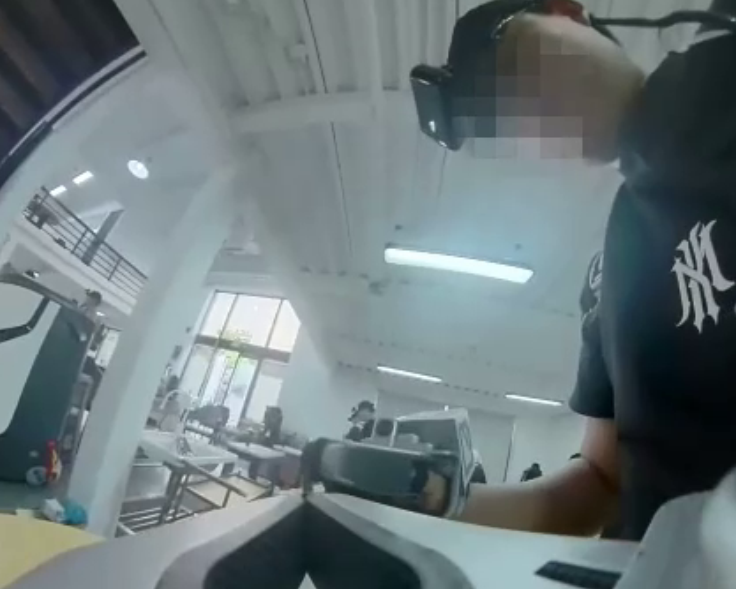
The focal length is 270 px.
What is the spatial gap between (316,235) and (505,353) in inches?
132.89

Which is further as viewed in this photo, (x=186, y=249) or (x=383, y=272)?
(x=383, y=272)

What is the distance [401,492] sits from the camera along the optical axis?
6.00 inches

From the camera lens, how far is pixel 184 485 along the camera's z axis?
0.853m

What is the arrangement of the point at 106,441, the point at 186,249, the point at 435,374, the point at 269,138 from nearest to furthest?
the point at 106,441, the point at 186,249, the point at 269,138, the point at 435,374

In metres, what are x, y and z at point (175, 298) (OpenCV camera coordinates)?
(-1.034, -0.018, 1.235)

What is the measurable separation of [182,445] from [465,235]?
8.925 feet

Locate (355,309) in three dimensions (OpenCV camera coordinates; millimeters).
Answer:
(-173, 212, 3902)

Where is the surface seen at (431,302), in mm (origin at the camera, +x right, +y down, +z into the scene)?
(779, 86, 3356)

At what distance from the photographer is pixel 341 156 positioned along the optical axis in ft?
6.300

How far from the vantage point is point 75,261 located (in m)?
3.762

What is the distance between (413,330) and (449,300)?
1015 mm

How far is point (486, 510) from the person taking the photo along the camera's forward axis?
214 mm

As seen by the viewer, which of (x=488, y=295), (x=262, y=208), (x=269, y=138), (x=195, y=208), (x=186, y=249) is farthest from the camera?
(x=488, y=295)

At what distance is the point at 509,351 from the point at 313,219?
11.347 ft

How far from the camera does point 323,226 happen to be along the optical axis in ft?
8.439

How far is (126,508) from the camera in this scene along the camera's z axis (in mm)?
851

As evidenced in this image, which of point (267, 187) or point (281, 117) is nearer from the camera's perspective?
point (281, 117)

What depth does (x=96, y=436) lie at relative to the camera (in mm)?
752

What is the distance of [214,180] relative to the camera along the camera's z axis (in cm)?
168.7

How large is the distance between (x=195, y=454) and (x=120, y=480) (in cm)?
52.5

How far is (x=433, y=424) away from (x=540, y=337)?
4.005 m

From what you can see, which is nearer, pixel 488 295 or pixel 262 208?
pixel 262 208
